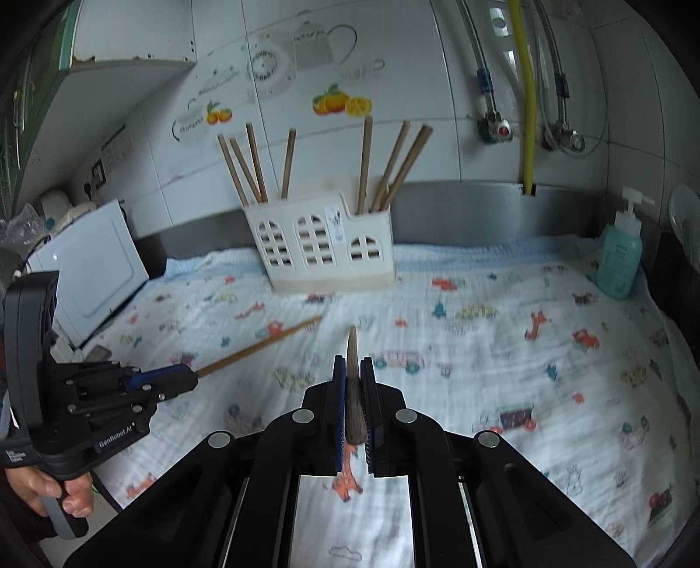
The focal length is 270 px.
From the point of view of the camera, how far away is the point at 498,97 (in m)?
0.294

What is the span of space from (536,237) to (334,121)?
0.406 meters

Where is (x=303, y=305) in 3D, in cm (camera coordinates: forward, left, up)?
(36.8, 6.2, -1.1)

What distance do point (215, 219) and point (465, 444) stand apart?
23.15 inches

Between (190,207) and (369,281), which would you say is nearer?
(369,281)

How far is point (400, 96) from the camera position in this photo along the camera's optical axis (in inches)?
13.27

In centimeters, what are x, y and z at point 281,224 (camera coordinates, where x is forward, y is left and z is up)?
(33.3, 8.7, 9.5)

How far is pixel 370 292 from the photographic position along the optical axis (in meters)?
0.365

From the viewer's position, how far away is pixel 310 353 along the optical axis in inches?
11.28

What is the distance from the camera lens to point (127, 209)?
563mm

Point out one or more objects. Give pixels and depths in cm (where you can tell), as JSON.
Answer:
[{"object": "teal soap pump bottle", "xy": [618, 258]}, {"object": "yellow hose", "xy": [527, 88]}, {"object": "white appliance", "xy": [96, 271]}, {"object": "holder", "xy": [323, 249], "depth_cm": 34.6}]

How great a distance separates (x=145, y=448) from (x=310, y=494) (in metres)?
0.194

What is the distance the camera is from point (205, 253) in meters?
0.564

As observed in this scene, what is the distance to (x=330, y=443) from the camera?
0.066 m

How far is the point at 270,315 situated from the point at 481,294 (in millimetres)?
283

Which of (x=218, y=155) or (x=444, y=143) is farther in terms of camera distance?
(x=218, y=155)

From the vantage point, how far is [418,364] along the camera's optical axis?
0.815 ft
